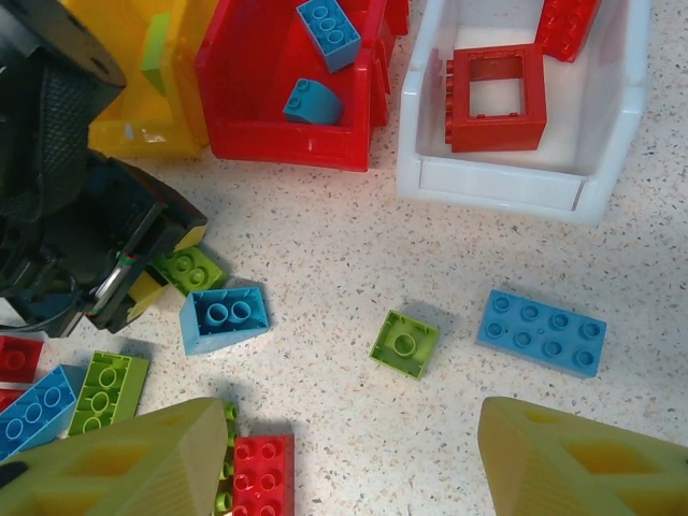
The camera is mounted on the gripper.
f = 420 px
Using clock directions with 12 straight ahead, is the white bin at pixel (500, 183) nearer 9 o'clock or 3 o'clock for someone behind the camera facing the same way?
=> 3 o'clock
If the white bin at pixel (500, 183) were knocked straight sideways toward the closer of the photo's left and right edges, which edge would it head for, left or right?
=> right
The blue brick at pixel (223, 317) would fall on which page of a book spread, left or right, if the image is printed as-is?
=> left
